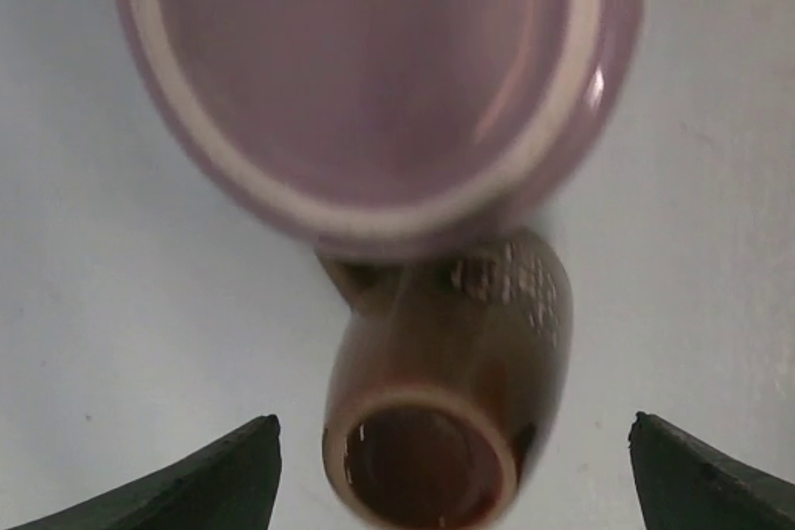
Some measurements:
After applying np.flipud to the image, which would appear lower, the purple mug @ [365, 93] or the brown mug @ [458, 347]?
a) the purple mug b) the brown mug
a) the purple mug
Plotting raw top-origin pixel (x, y) centers on a standard y-up chart, which point sits nearer the chart's top, the brown mug @ [458, 347] or the purple mug @ [365, 93]?
a) the brown mug b) the purple mug
a) the brown mug
